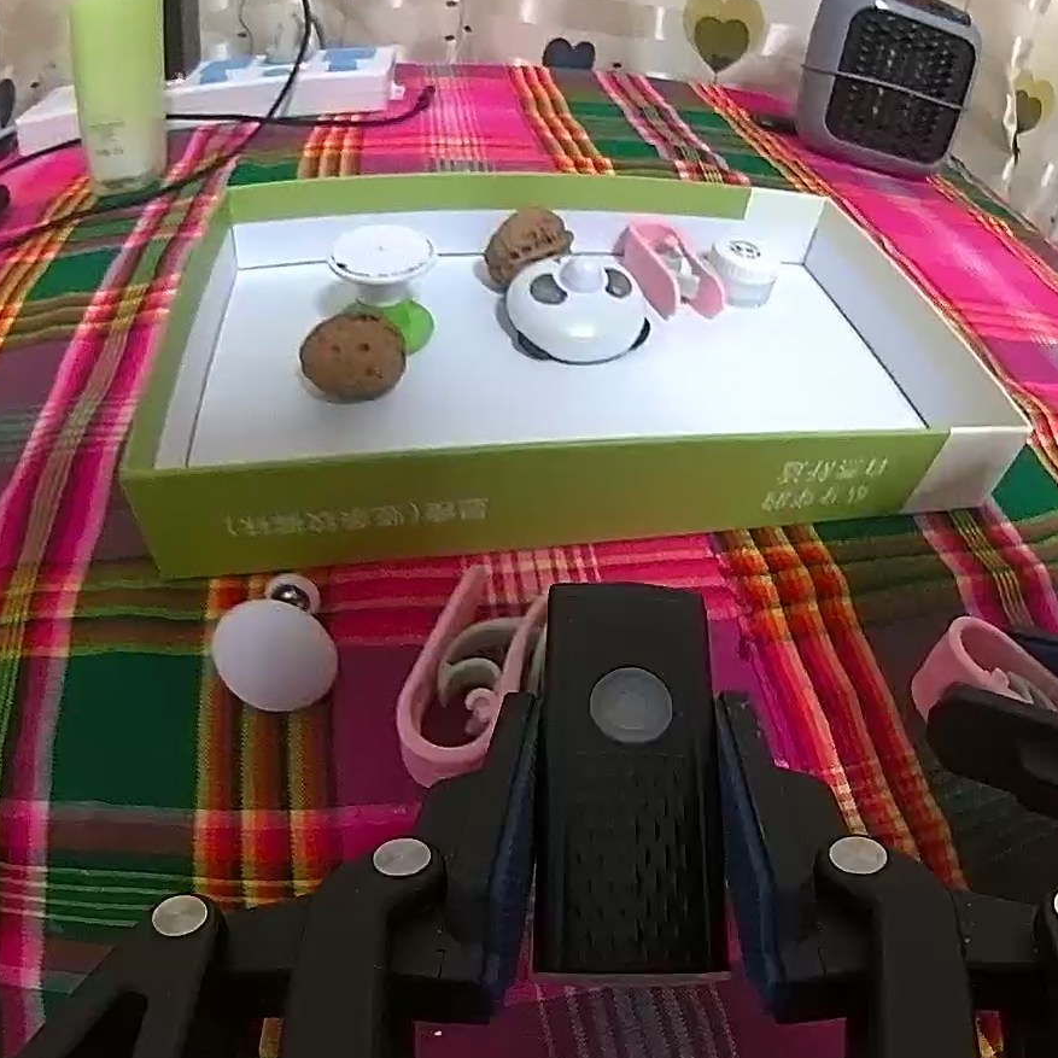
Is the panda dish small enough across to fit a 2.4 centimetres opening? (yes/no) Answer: no
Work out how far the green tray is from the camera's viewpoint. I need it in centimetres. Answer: 16.3 centimetres
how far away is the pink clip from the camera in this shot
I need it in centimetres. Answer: 14.1 centimetres
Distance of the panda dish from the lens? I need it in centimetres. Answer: 22.4 centimetres
